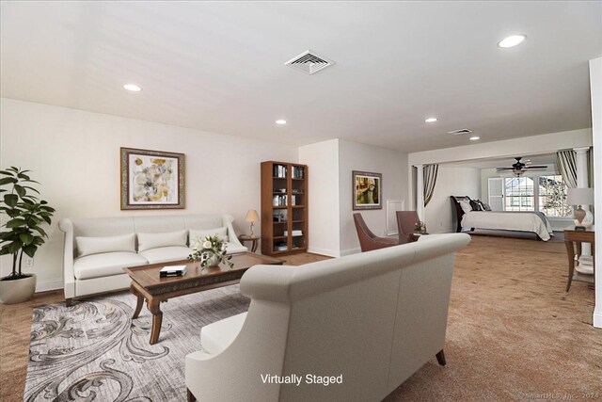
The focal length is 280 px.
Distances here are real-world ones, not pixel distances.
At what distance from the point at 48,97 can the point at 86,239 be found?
1807 millimetres

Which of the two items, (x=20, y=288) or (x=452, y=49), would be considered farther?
(x=20, y=288)

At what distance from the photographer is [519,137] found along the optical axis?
19.0 feet

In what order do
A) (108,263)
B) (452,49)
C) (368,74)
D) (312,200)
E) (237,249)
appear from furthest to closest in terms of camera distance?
(312,200) > (237,249) > (108,263) > (368,74) > (452,49)

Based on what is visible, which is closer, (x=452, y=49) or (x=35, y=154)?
(x=452, y=49)

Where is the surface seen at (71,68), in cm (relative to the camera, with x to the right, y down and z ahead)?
(-220, -127, 268)

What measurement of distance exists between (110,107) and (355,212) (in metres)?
4.61

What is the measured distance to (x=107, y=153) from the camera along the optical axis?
4.12m

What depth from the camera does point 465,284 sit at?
384cm

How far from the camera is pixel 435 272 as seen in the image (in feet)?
5.48

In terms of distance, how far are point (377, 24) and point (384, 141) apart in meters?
4.28

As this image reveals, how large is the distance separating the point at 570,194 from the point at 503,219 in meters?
5.38

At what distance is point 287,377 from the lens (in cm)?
100

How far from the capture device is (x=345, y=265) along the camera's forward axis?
107cm

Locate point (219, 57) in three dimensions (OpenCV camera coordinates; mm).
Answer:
(-717, -1259, 2459)

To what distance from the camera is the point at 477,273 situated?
442 centimetres

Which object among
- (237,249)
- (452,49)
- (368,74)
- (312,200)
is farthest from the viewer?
(312,200)

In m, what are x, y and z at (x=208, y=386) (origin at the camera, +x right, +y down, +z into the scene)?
(-0.43, 0.85, 1.28)

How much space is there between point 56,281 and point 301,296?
435 centimetres

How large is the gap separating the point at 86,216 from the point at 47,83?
1783 mm

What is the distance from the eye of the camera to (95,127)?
4.02 meters

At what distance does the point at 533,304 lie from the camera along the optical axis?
3.10m

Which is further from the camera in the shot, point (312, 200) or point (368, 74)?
point (312, 200)
